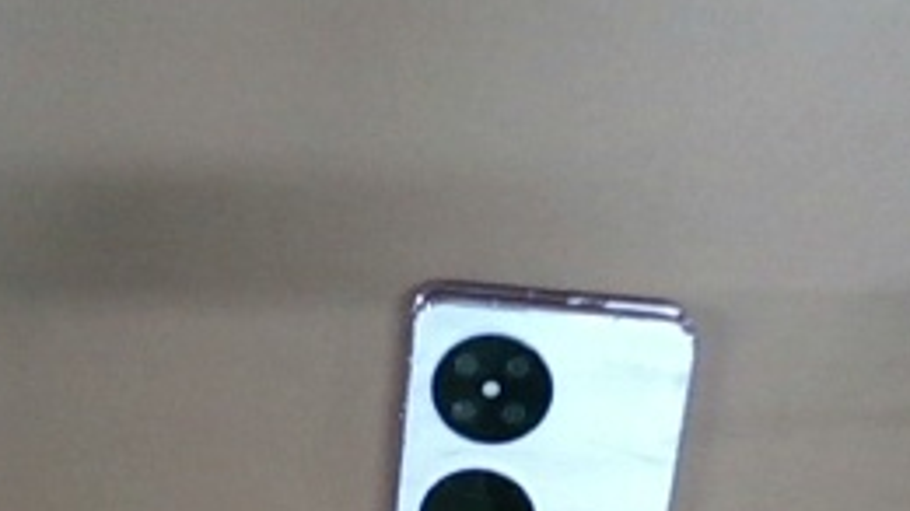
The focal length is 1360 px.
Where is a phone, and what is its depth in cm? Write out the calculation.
Pixel: (547, 397)
Opposite edges: (405, 427), (677, 453)
Size in the image = √((677 − 405)² + (453 − 427)²) = 273 px
Actual size ≈ 7.4 cm
Distance = focal length × actual size ÷ size in the image = 1360 × 7.4 ÷ 273 = 36.9 cm
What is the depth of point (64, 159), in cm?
36.7
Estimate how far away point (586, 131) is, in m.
0.35
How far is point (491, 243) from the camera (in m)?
0.37
